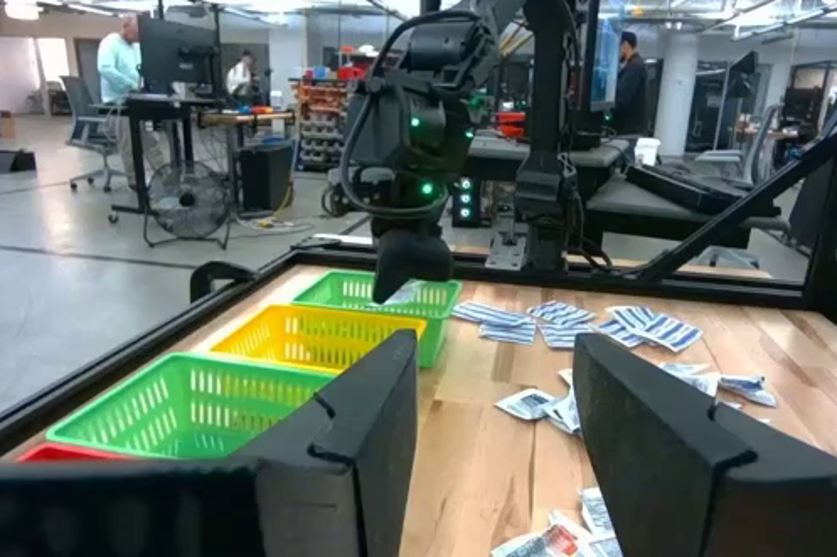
**What lateral correction lines the TCP up with the green basket seen at (x=197, y=404) in centimeters?**
19.3 cm to the left

**From the tips of the fingers, how far forward along the approach axis is the green basket seen at (x=197, y=404) in centimeters?**
23.2 cm

